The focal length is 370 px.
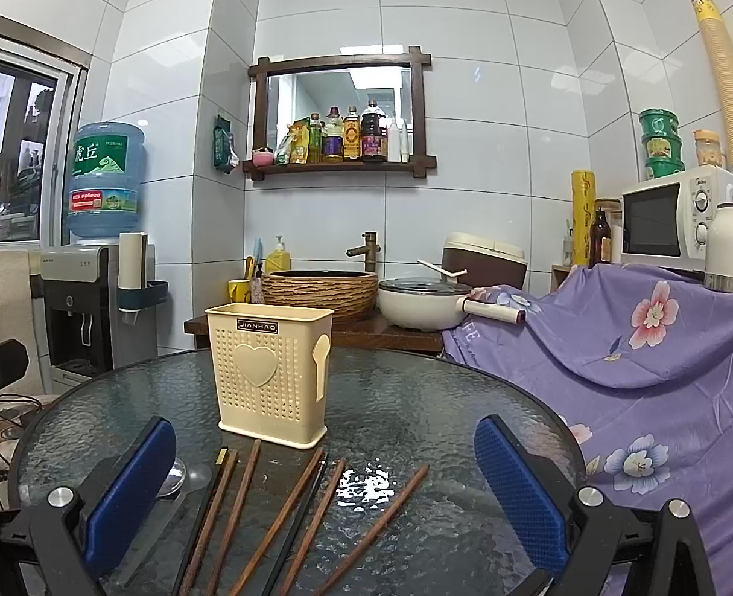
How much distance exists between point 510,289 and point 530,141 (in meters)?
0.684

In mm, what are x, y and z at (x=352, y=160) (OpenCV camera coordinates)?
(-46, -516, 1337)

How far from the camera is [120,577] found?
0.165 m

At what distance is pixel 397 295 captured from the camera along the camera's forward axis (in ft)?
3.385

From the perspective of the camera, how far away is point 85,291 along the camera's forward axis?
869 millimetres

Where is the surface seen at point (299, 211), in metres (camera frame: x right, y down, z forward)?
(-0.267, -0.354, 1.466)

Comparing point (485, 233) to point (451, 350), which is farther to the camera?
point (485, 233)

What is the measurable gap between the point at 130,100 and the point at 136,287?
791mm

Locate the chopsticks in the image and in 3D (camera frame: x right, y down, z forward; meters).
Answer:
[289, 538], at (-0.056, 0.193, 0.248)

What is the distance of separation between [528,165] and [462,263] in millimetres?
570

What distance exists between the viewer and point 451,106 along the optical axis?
4.419ft

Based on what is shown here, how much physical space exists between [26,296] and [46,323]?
120 millimetres

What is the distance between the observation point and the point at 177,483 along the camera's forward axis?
29.0 centimetres

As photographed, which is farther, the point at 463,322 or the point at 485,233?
the point at 485,233

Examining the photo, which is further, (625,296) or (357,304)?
(357,304)

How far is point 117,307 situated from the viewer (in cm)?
93.7

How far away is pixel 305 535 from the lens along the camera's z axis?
0.833ft

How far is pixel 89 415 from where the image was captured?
0.400 meters
